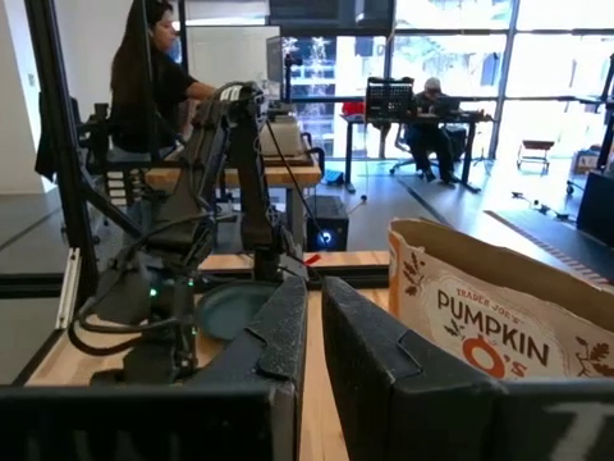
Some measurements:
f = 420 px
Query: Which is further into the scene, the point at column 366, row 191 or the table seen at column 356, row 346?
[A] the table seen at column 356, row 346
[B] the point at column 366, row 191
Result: [B]
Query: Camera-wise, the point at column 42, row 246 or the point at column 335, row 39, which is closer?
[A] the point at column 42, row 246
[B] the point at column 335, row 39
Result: [A]
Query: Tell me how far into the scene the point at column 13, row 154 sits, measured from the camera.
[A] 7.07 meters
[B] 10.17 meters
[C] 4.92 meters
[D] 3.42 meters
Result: [D]
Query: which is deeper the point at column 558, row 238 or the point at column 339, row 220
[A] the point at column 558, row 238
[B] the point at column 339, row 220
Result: [A]
